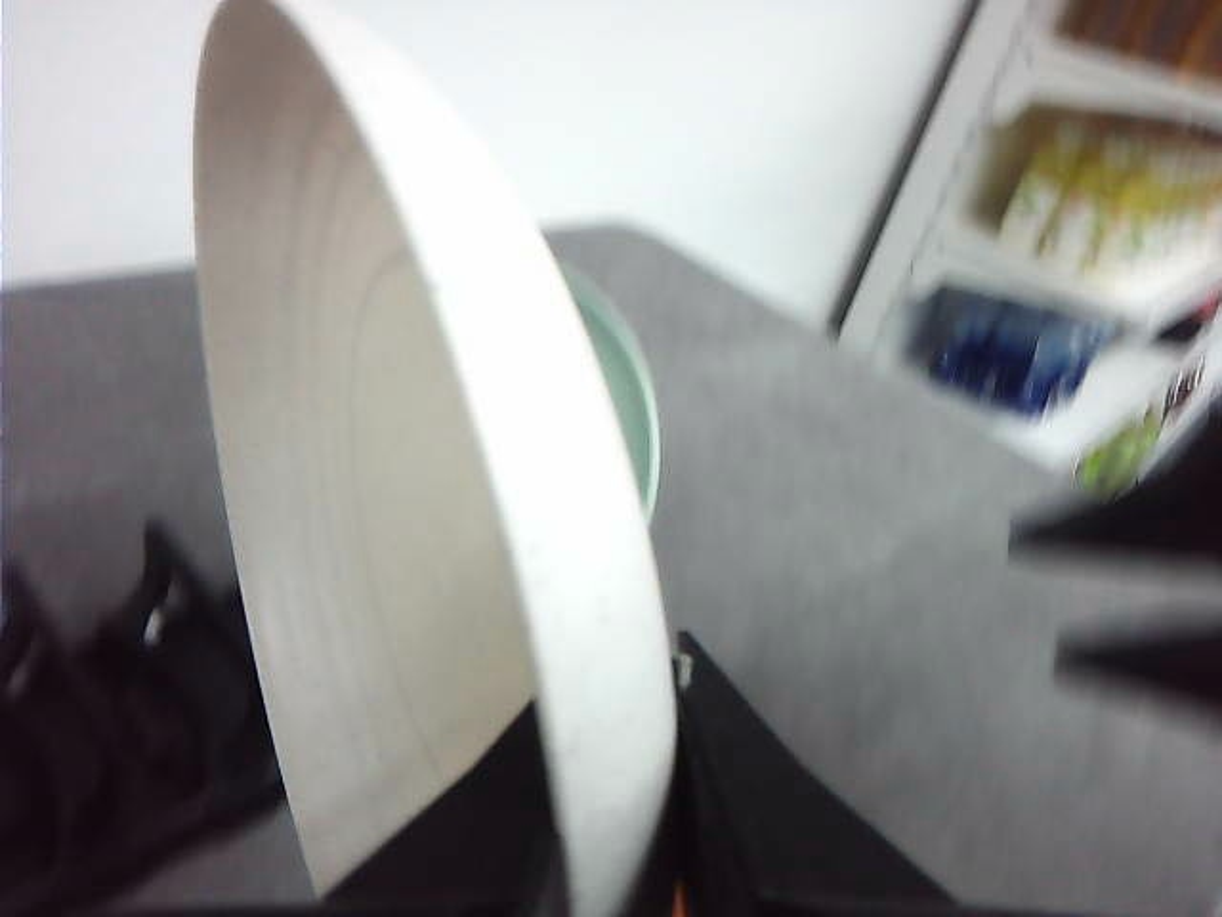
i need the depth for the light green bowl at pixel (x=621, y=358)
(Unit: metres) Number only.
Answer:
0.407
